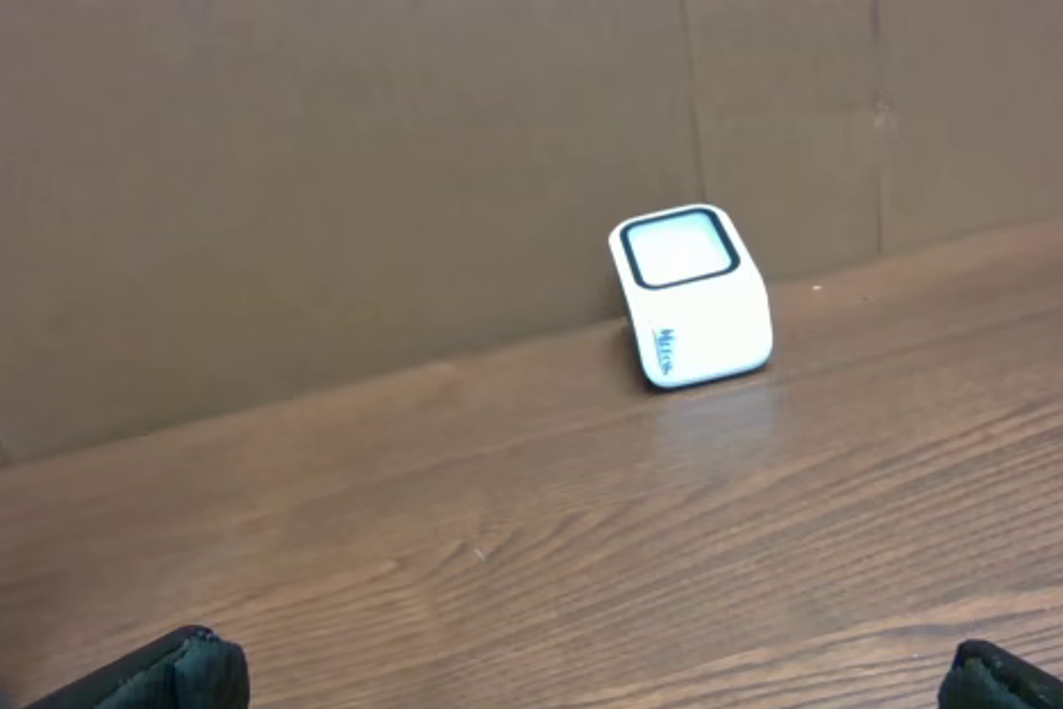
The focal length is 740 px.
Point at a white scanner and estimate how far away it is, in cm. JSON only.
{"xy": [691, 282], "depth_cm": 48.8}
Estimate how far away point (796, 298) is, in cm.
58.9
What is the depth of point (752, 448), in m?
0.42
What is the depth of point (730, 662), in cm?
29.9
